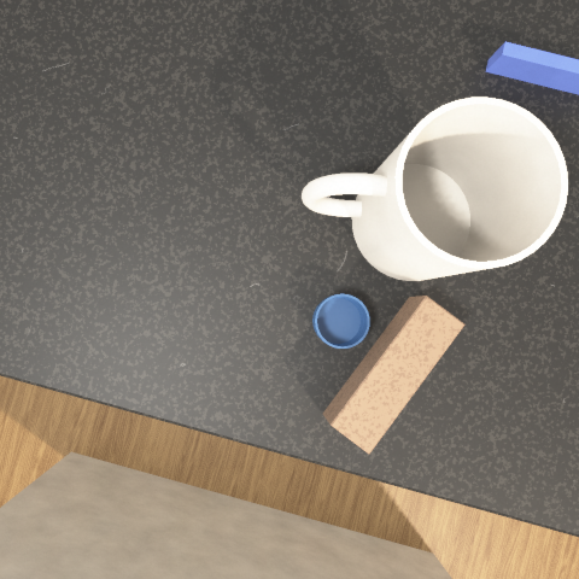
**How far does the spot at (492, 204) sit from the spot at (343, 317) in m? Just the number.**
0.107

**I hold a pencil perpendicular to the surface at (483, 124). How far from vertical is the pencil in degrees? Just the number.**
90

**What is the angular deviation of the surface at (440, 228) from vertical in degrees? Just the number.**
90

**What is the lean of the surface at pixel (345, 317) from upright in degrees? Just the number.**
90

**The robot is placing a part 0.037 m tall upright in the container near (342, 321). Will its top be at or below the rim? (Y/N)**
N

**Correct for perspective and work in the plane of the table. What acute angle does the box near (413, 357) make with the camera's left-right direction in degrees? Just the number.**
53

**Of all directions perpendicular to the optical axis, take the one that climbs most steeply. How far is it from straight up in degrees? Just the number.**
85

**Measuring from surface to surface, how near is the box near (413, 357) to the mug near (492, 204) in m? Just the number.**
0.010

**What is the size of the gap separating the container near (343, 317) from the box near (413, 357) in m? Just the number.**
0.011

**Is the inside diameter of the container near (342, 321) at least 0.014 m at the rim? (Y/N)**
Y

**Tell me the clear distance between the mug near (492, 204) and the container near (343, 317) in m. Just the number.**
0.024

